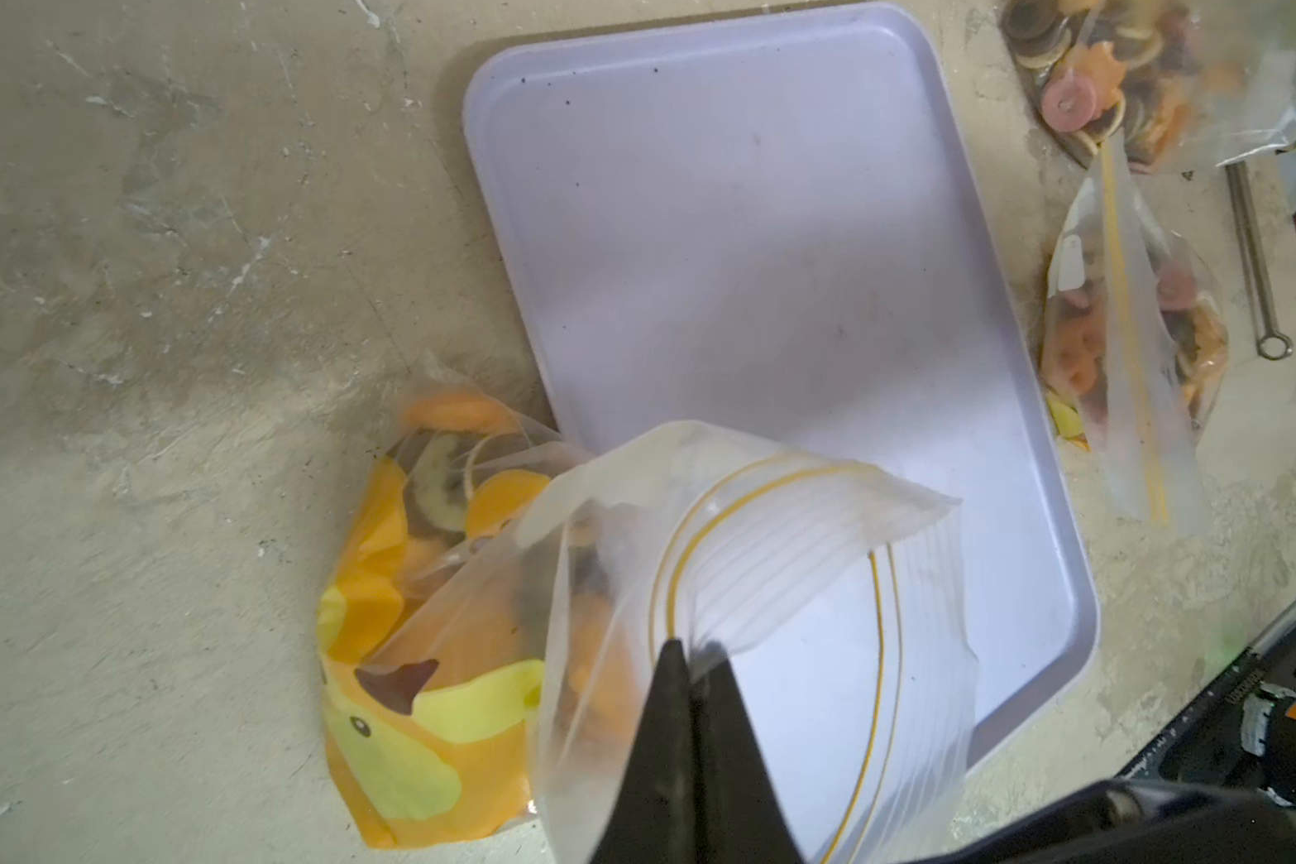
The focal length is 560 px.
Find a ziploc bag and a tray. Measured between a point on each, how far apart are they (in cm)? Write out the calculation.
Ziploc bag: at (1133, 334), depth ≈ 27.5 cm
Tray: at (730, 189), depth ≈ 28.0 cm
Gap in the image plane ≈ 21.1 cm
Depth gap = 28.0 - 27.5 = 0.5 cm
Straight-line distance = √(gap in the image plane² + depth gap²) = √(21.1² + 0.5²) = 21.1 cm
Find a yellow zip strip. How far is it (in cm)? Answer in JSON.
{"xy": [1111, 210], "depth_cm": 27.8}
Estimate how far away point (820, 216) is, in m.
0.298
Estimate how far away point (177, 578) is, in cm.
19.1
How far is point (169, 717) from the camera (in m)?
0.188
